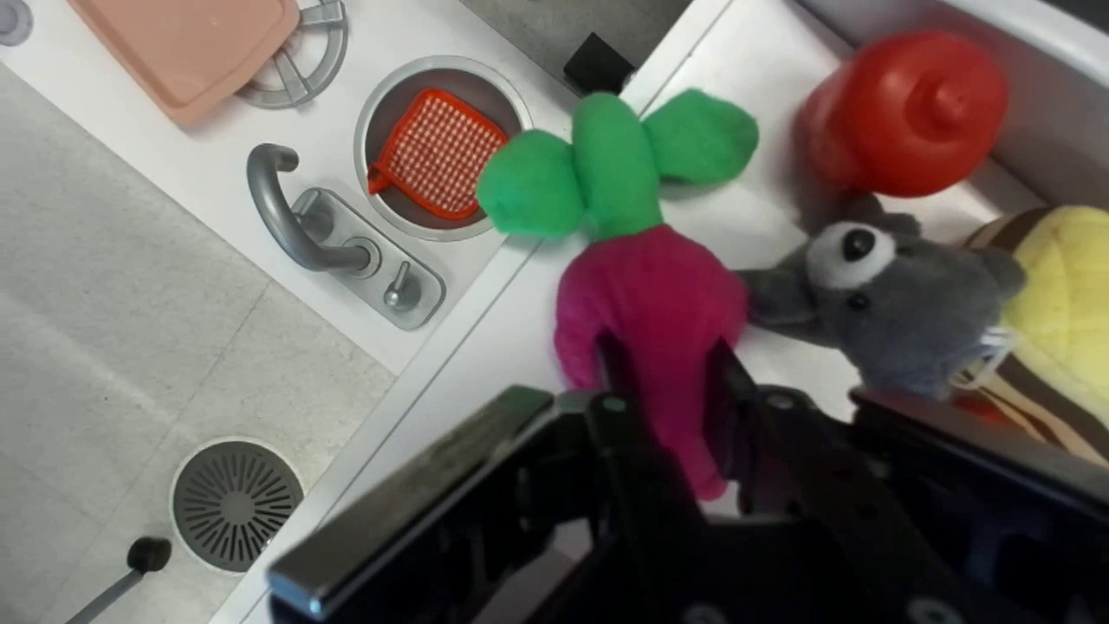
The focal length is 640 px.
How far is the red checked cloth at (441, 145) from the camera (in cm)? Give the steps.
Real size: about 10.6 cm
Opposite edges: (417, 202), (461, 100)
Apparent size = sqrt((461 - 417)^2 + (202 - 100)^2) = 111 px
Depth = focal length * real size / apparent size = 640 * 10.6 / 111 = 61.1 cm
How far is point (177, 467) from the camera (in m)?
1.093
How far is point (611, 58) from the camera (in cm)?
98.1
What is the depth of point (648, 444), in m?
0.107
